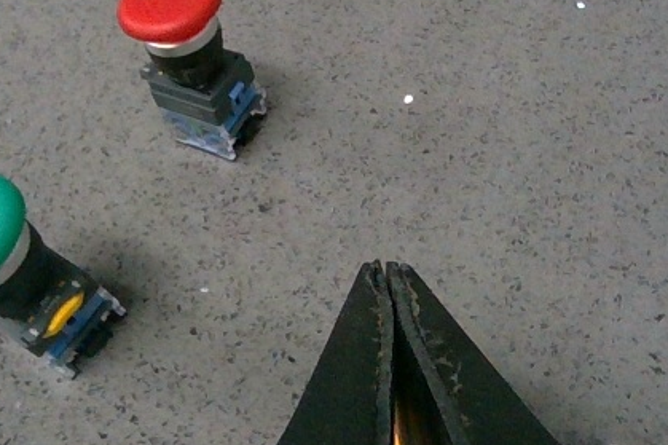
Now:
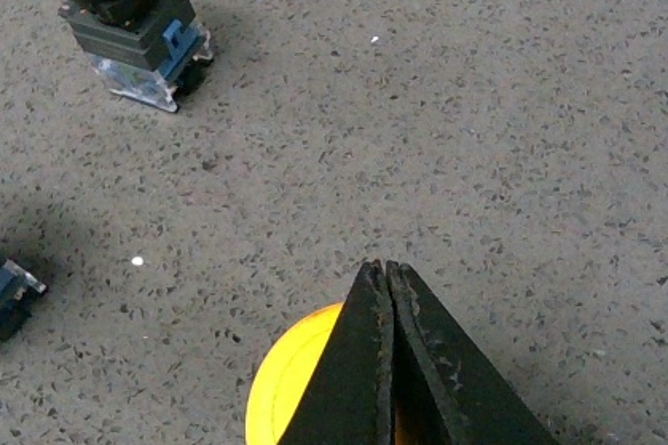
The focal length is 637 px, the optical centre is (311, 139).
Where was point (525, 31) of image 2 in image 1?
[541, 94]
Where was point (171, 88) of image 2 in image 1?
[232, 140]
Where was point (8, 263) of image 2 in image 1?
[100, 289]
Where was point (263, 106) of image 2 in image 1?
[311, 156]
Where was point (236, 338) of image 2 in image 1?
[291, 359]
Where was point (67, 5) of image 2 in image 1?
[147, 68]
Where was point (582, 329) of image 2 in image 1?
[590, 357]
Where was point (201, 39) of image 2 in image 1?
[258, 96]
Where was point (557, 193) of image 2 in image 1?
[568, 239]
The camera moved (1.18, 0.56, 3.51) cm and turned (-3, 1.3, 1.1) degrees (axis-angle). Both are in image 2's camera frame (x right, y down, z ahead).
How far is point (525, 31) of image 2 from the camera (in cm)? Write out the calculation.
In image 1: (541, 94)
Lens distortion: small
Corrected for the turn = (541, 94) rotated by (3, -1.3, -1.1) degrees = (525, 57)
Disparity in y = 57 - 31 = 26 px
Pixels from centre = 57 - 139 = -82 px
Depth = (focal length × move down - pixels from centre × move ahead) / disparity = (637 × 0.56 - (-82) × 3.51) / 26 = (356.72 - (-287.82)) / 26 = 644.54 / 26 = 24.8 cm
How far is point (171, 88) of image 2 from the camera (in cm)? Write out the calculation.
In image 1: (232, 140)
Lens distortion: small
Corrected for the turn = (232, 140) rotated by (3, -1.3, -1.1) degrees = (217, 108)
Disparity in x = 217 - 171 = 46 px
Pixels from centre = 217 - 311 = -94 px
Depth = (focal length × move right - pixels from centre × move ahead) / disparity = (637 × 1.18 - (-94) × 3.51) / 46 = (751.66 - (-329.94)) / 46 = 1081.6 / 46 = 23.5 cm
